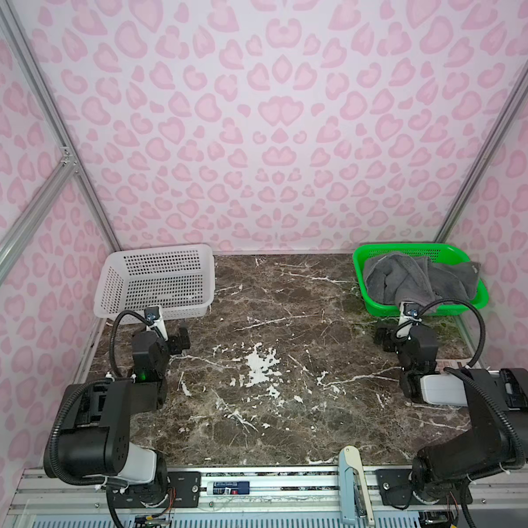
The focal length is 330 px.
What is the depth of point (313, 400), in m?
0.883
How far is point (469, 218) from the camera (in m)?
1.074
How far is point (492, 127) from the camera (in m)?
0.912
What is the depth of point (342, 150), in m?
0.975
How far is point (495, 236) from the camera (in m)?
0.962
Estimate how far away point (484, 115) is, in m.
0.888
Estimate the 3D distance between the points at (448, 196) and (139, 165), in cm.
98.7
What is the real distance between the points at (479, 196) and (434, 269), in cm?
25.8
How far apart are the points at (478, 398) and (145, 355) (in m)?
0.604
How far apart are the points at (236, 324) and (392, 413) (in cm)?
50.5
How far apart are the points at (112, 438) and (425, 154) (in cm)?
105.5
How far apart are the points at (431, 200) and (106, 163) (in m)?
1.043
